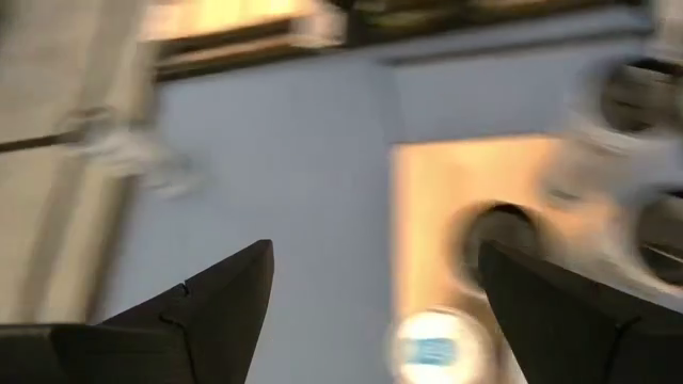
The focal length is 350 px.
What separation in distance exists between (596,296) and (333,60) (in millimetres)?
513

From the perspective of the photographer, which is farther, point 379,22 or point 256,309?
point 379,22

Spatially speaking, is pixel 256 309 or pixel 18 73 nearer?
pixel 256 309

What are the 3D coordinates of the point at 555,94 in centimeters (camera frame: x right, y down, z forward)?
(25.9, -12.3, 42.0)

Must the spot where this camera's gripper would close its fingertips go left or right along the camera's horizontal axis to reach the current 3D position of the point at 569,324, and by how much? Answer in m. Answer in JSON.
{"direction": "right", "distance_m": 0.035}

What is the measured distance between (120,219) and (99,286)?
0.326 feet

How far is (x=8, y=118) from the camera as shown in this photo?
202.5 cm

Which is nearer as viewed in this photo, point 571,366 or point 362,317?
point 571,366

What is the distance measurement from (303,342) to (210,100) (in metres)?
0.399

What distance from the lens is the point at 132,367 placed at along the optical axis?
0.154ft

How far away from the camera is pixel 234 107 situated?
0.541 meters

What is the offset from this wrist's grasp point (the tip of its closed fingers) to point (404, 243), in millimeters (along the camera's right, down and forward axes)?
(52, 32, 249)

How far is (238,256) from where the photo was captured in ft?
0.298

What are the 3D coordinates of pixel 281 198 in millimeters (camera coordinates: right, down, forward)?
(-86, 6, 468)

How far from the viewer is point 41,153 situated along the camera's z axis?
73.16 inches

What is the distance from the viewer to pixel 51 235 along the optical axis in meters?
1.640

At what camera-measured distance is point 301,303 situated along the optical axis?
41.2 centimetres

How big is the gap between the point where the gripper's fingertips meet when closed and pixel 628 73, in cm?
20.9

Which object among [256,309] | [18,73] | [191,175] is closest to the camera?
[256,309]

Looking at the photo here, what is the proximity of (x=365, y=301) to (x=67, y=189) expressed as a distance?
194.6 centimetres

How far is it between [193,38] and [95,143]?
0.314 m

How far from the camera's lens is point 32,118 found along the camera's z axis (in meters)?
1.972

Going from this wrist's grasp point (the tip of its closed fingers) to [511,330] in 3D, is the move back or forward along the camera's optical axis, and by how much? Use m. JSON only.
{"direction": "back", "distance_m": 0.020}

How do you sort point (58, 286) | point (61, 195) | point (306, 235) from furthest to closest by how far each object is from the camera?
point (61, 195), point (58, 286), point (306, 235)

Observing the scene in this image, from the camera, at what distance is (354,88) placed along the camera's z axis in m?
0.499

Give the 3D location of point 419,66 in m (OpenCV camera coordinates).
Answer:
(0.106, -0.180, 0.483)

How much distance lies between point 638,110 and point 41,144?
2.513 m
